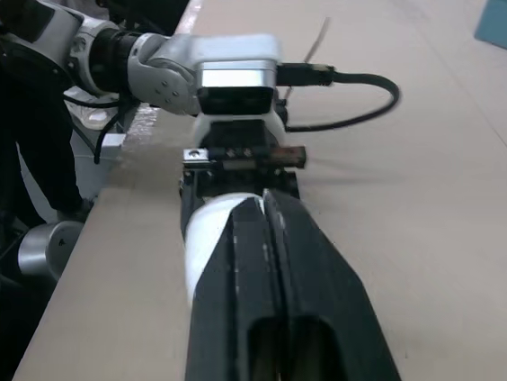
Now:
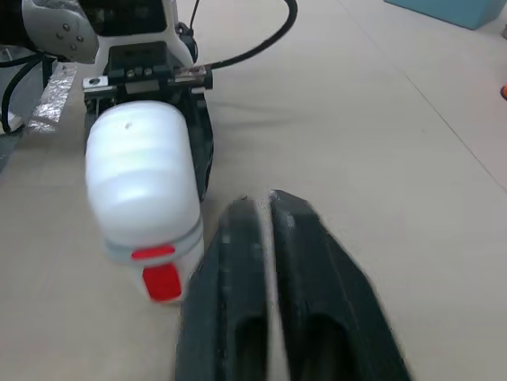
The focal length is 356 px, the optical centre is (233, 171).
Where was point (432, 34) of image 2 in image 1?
out of view
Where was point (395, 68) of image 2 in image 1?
[485, 121]
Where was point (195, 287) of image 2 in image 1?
on the gripper
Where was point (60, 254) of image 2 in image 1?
[143, 297]
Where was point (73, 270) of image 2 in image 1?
[153, 316]
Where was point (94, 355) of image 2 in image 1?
out of view
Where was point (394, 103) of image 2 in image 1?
[481, 162]
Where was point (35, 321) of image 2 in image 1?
[120, 362]
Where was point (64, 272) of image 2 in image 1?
[145, 317]
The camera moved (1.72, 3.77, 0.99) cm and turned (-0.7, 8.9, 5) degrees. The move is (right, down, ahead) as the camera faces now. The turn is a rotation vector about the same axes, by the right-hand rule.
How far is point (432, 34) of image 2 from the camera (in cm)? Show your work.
Match in image 1: out of view, so can't triangulate
Estimated depth ≈ 48.1 cm
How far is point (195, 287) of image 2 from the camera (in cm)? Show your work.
Match in image 1: it moves with the camera, so can't triangulate
Estimated depth ≈ 6.6 cm
